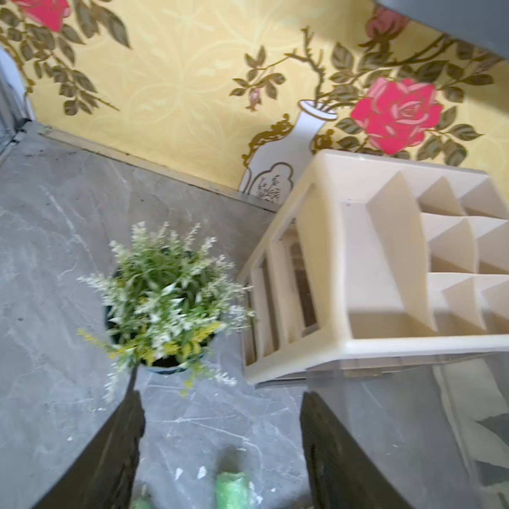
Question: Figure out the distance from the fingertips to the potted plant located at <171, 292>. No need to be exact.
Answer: approx. 18 centimetres

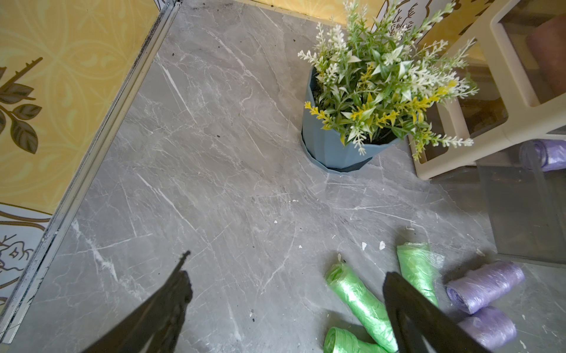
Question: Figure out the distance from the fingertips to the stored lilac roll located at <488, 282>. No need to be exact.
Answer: approx. 35 centimetres

